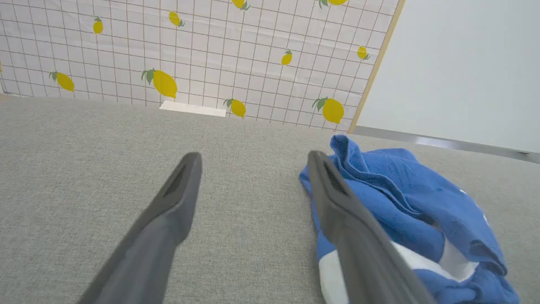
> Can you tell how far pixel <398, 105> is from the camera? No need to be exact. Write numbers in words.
One thousand one hundred eighty-five millimetres.
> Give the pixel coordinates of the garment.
<407, 217>
